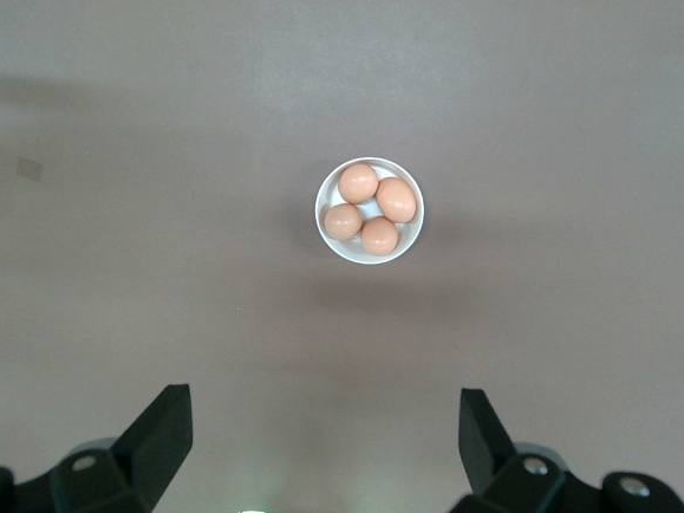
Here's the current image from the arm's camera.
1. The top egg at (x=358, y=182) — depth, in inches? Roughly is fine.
20in
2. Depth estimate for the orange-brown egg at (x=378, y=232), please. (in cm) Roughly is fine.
51cm
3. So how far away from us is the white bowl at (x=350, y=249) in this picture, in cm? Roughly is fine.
52cm
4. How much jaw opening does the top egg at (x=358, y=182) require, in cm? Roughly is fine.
4cm
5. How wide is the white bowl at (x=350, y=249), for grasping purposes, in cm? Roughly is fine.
12cm
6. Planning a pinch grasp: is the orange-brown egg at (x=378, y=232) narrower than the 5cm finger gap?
yes
